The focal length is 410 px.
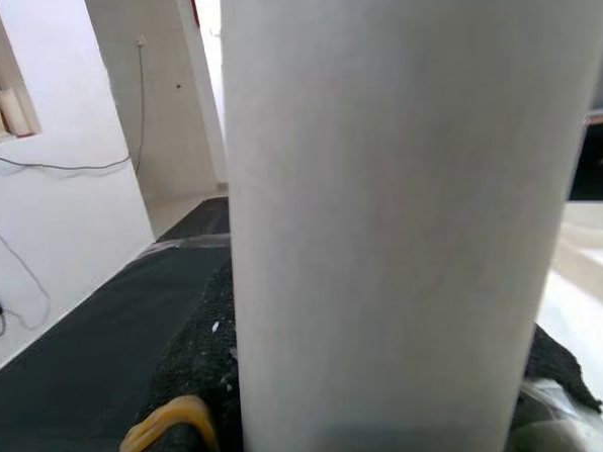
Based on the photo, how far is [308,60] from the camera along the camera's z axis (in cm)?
4.5

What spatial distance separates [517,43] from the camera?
0.136 ft

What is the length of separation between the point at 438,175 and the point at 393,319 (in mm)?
19

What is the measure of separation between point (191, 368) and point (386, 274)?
33 mm

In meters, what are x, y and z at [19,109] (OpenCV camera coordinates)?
(-0.896, -0.371, 1.290)

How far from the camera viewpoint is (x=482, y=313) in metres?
0.05

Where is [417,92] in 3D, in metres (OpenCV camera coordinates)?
(0.013, -0.015, 0.044)

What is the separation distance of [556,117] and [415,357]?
33 mm

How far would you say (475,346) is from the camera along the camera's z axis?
5.4cm

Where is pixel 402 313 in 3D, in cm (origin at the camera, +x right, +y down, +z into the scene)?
(1.3, 1.1, 5.2)

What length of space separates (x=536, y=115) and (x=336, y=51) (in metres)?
0.02

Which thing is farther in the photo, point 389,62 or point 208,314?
point 208,314

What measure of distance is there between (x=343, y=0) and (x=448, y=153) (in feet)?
0.07

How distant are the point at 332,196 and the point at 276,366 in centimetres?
2.4

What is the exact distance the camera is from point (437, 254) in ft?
0.16

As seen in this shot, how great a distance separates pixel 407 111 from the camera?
4.5 cm

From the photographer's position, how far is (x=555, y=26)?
41 mm

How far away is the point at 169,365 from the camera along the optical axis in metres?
0.06

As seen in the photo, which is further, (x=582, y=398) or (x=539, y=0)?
(x=582, y=398)

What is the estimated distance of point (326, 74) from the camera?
45 millimetres
